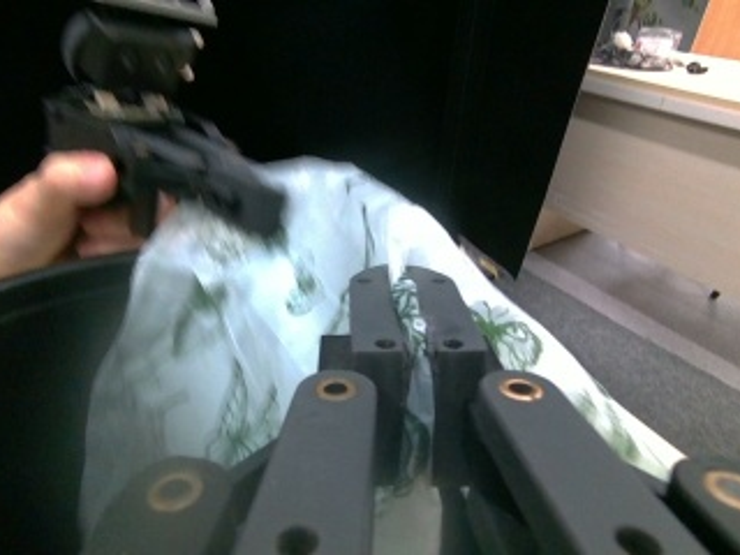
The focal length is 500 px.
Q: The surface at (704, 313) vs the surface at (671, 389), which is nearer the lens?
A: the surface at (671, 389)
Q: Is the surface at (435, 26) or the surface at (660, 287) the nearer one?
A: the surface at (435, 26)
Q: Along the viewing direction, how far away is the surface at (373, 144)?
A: 1.67 m
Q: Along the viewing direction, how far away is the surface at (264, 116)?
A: 1.39 m
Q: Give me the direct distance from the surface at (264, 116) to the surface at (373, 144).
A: 0.41 m
